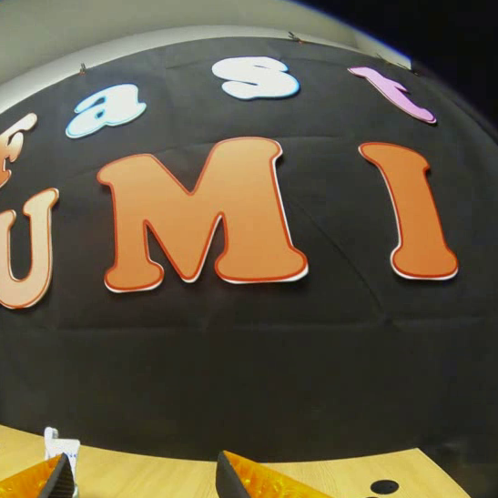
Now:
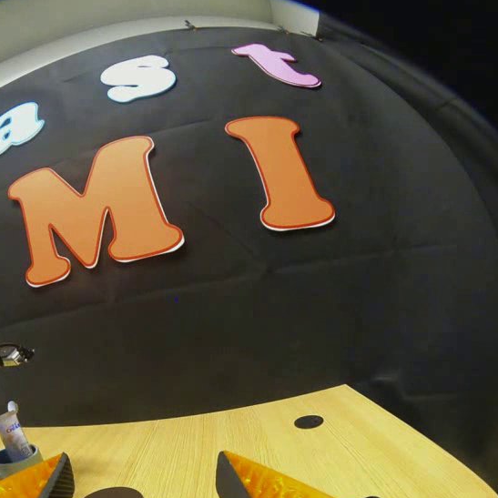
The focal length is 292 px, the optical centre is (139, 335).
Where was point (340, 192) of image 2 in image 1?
[463, 245]
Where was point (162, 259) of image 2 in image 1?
[277, 288]
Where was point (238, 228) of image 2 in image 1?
[366, 267]
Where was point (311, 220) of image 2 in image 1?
[437, 272]
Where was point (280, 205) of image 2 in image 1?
[411, 248]
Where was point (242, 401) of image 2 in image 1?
[318, 458]
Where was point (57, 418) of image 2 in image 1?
[109, 442]
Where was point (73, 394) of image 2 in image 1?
[132, 420]
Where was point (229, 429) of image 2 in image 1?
hidden
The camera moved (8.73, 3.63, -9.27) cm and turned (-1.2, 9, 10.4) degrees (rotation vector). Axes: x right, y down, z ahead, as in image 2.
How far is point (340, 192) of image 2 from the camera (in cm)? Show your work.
Match in image 1: (463, 245)
Lens distortion: too large to triangulate
Depth by eye ≈ 40.2 cm
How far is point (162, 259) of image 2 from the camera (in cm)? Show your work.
Match in image 1: (277, 288)
Lens distortion: too large to triangulate
Depth by eye ≈ 53.4 cm
